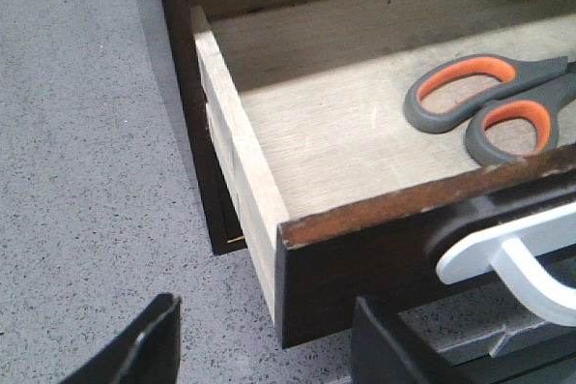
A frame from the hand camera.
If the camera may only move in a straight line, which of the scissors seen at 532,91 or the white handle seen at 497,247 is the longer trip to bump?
the scissors

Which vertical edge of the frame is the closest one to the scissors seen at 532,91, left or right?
right

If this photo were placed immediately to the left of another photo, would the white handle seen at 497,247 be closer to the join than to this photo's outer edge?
yes

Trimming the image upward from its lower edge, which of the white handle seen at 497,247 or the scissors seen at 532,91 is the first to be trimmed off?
the white handle

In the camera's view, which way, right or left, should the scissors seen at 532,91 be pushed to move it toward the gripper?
left

